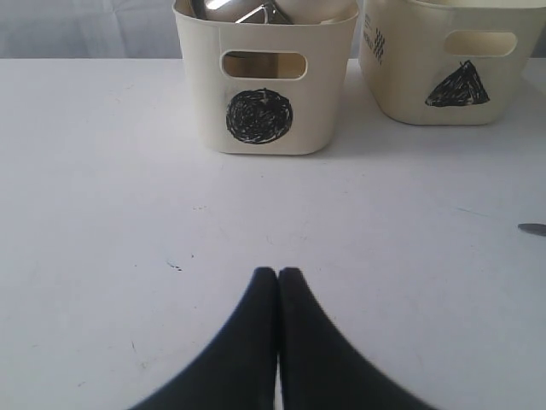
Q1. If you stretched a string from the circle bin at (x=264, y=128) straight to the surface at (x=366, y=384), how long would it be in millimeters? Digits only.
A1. 371

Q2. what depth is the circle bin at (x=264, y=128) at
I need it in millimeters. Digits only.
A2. 424

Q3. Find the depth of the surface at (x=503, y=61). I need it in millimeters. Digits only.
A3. 446

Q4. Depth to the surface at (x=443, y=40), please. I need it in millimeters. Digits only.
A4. 431

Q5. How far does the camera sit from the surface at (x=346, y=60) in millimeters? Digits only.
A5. 401

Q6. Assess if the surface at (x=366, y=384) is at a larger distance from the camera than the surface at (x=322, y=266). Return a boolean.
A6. false

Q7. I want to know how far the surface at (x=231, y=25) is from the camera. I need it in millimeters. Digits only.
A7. 345

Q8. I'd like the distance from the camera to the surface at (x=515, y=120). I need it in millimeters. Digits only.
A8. 541

